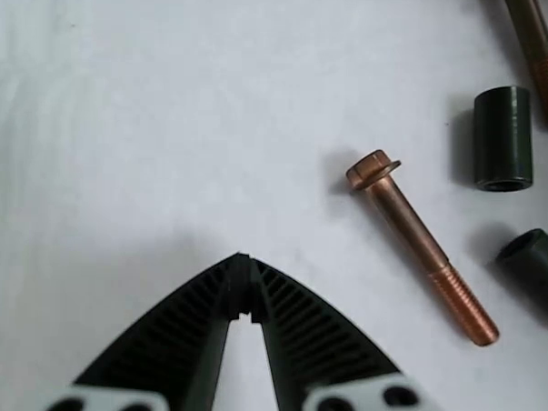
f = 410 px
Input: Which is farther away in this picture, the spot at pixel (482, 282) or the spot at pixel (196, 279)? Reply in plain English.
Output: Probably the spot at pixel (482, 282).
Input: What depth does the camera see the spot at pixel (358, 232) at? Reply in plain English.
Output: 151 mm or so.
Input: In three-dimensional space, how far apart are the spot at pixel (370, 115) and the spot at pixel (196, 279)? Reply in plain English.
Output: Roughly 93 mm in a straight line.
Input: Give the depth of the spot at pixel (391, 275) relative to the camera. Reply in plain English.
Output: I'd say 147 mm.
Input: what depth is the spot at pixel (163, 148) at
Reply in plain English.
Output: It's roughly 161 mm from the lens.
Input: I'd like the distance from the camera to the spot at pixel (370, 115). Reply in plain English.
Output: The camera is 161 mm from the spot at pixel (370, 115).
Input: Tell me how far into the scene the spot at pixel (376, 267) sits, measured from the camera. Reply in plain English.
Output: It's roughly 148 mm from the lens.
